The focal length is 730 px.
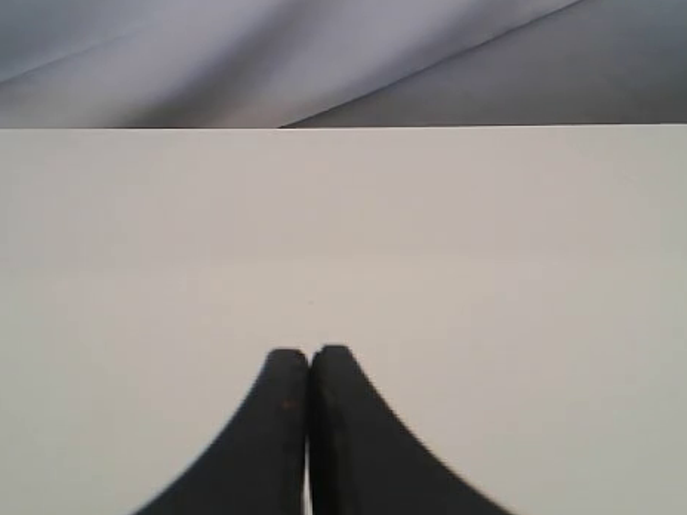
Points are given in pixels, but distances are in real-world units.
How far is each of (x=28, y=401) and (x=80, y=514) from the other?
8.3cm

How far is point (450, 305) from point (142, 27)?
59.7 cm

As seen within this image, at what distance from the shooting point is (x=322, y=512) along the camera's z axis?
99 mm

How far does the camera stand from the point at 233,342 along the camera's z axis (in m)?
0.418

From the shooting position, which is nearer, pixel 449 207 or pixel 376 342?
pixel 376 342

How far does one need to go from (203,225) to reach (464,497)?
47.0 cm

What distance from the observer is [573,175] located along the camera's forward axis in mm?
600

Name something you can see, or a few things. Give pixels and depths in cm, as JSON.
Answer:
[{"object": "pale grey-blue cloth", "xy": [200, 17], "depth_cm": 85.9}]

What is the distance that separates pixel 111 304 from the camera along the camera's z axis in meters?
0.448

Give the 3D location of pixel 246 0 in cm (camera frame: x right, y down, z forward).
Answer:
(-11.5, -30.4, 85.2)

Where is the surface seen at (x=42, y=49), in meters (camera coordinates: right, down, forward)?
(-0.366, -0.253, 0.865)

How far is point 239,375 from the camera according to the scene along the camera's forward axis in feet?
1.295

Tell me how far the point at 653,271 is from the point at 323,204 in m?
0.231

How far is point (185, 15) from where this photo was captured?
0.857 meters

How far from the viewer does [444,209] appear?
1.810 ft

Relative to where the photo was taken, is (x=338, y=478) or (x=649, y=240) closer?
(x=338, y=478)

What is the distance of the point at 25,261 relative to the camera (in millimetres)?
487

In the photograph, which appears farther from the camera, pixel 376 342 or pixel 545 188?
pixel 545 188
